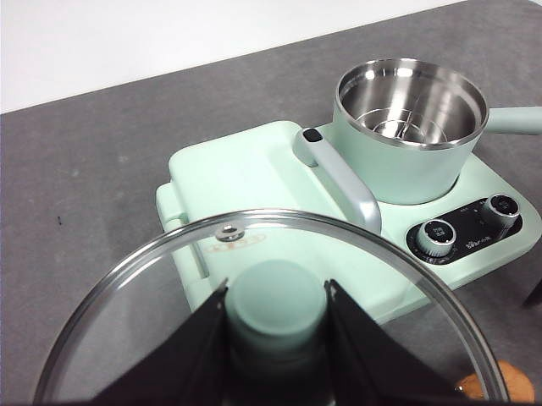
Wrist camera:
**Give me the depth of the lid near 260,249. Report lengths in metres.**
The lid near 260,249 sits about 0.18 m away.

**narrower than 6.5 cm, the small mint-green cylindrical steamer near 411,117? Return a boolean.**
False

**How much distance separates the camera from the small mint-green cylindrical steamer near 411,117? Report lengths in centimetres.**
That's 48 cm.

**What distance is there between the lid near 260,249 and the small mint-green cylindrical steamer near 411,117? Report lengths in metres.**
Approximately 0.37 m.

